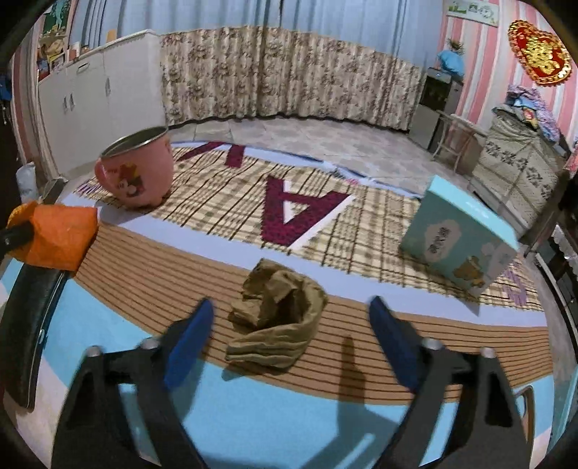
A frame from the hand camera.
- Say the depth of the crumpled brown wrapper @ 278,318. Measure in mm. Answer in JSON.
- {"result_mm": 113}
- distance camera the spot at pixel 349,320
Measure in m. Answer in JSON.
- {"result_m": 0.141}
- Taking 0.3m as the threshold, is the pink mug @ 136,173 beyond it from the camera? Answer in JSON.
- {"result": false}
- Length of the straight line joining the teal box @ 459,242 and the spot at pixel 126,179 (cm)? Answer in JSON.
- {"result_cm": 30.3}
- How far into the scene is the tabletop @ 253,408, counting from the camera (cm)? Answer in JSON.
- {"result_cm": 9.4}
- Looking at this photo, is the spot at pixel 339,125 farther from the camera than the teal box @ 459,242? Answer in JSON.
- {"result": true}
